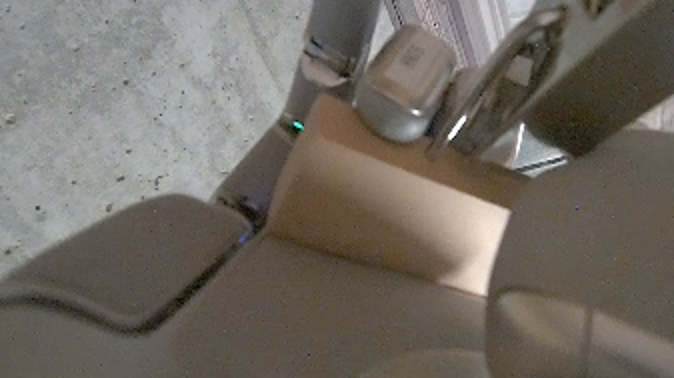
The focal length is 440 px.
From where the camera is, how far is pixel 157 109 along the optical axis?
550 mm

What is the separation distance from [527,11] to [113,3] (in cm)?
53.5

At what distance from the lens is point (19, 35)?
44.1 cm

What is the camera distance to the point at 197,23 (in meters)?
0.577

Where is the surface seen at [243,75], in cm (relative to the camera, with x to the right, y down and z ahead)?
(-12.4, -14.8, 64.2)

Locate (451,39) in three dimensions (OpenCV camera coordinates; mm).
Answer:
(196, -237, 724)

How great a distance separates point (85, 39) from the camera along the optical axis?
48.2 centimetres

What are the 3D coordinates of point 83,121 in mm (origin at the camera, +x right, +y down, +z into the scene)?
(-244, -65, 491)

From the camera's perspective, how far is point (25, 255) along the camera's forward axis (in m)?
0.467

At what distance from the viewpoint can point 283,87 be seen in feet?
2.317

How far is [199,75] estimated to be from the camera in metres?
0.588

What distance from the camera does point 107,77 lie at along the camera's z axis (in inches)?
19.76

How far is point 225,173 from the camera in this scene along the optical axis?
638mm
